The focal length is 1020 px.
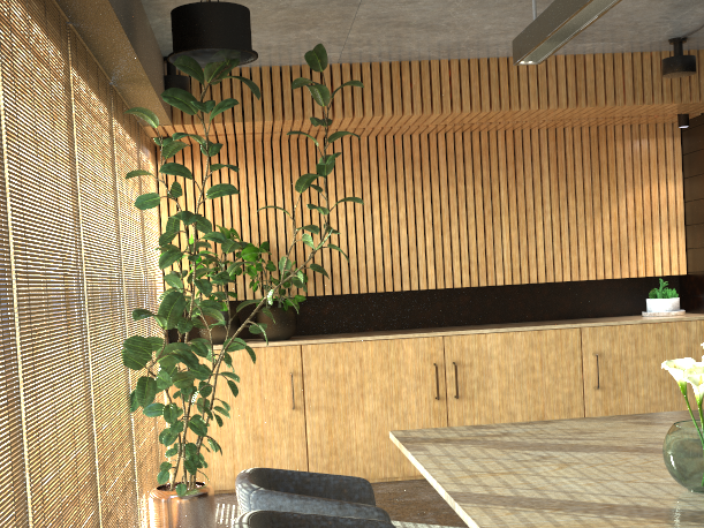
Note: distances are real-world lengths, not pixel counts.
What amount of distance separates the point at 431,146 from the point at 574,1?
192 inches

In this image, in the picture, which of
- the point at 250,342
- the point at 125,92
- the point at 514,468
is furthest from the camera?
the point at 250,342

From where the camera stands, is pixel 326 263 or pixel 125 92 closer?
pixel 125 92

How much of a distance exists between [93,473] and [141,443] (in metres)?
1.96

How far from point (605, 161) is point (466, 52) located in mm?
2212

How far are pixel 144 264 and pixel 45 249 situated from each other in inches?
144

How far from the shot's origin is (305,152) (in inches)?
369

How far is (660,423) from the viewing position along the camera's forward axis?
5260mm

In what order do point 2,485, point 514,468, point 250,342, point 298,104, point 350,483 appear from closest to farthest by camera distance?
point 2,485, point 514,468, point 350,483, point 298,104, point 250,342

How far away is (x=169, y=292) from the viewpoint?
251 inches

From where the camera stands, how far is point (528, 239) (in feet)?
31.3

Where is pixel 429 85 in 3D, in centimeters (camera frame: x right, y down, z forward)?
(62, -143, 833)

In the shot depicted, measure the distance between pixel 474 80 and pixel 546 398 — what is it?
110 inches

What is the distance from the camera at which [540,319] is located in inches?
384

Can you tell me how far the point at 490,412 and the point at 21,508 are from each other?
5.99m

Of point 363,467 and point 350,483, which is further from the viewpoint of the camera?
point 363,467

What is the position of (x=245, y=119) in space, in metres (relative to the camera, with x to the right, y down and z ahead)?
(-0.84, -1.14, 8.18)

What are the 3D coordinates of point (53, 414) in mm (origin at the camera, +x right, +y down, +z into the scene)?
(-1174, 591, 3984)

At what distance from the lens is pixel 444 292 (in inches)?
380

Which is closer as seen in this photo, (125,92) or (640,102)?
(125,92)

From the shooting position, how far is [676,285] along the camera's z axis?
9.87 m

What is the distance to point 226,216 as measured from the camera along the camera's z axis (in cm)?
928

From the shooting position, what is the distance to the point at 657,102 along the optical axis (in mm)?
8508
